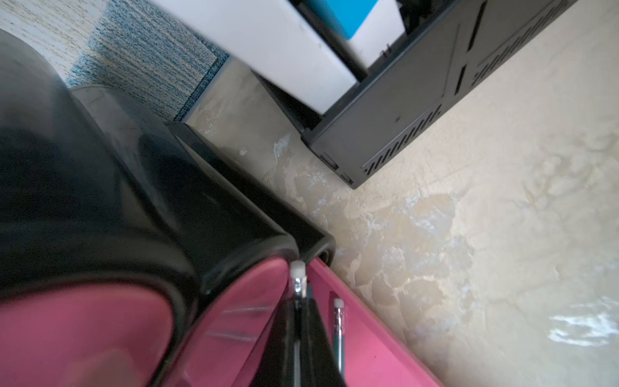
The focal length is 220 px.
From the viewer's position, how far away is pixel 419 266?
0.137 metres

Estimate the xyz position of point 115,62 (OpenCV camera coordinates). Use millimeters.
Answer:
(-207, -133, 241)

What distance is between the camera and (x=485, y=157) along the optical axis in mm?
132

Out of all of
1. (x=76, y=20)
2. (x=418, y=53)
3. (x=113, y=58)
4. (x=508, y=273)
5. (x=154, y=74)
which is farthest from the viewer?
(x=154, y=74)

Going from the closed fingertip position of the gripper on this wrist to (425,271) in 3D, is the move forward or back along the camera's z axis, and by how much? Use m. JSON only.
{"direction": "forward", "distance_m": 0.040}

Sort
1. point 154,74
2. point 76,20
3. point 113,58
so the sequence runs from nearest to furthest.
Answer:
point 76,20
point 113,58
point 154,74

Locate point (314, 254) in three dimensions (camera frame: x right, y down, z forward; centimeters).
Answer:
(0.7, 3.4, 12.0)

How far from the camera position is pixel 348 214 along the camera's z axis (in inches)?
6.40

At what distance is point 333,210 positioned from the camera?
168mm

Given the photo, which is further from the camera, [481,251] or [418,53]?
[481,251]

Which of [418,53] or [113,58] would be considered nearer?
[418,53]

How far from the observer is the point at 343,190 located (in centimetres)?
16.9

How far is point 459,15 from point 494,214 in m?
0.101

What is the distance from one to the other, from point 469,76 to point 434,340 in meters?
0.145

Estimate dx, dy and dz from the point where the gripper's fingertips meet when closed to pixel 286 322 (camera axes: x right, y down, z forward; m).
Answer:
(-0.006, -0.006, -0.019)

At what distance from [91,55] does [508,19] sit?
34.7cm

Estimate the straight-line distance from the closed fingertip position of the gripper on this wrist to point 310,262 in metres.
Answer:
0.028

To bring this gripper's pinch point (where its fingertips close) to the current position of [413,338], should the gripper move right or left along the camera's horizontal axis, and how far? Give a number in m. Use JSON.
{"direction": "right", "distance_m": 0.068}

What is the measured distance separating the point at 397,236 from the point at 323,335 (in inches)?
3.73

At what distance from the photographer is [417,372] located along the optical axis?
96mm

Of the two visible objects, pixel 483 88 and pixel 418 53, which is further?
pixel 483 88

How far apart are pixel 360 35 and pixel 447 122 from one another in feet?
0.345

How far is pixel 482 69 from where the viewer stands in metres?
0.126

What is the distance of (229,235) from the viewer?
7.4cm

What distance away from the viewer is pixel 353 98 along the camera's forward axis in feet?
0.278

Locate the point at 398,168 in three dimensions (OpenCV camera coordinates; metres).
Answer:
(0.069, -0.014, 0.153)

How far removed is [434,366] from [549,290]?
7.0 cm
